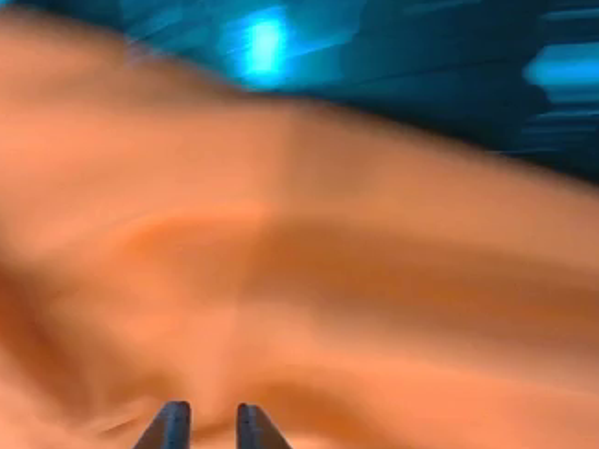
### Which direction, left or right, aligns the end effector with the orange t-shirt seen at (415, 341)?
Going by the photo, right.

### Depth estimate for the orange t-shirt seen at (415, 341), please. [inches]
I'd estimate 7 in.

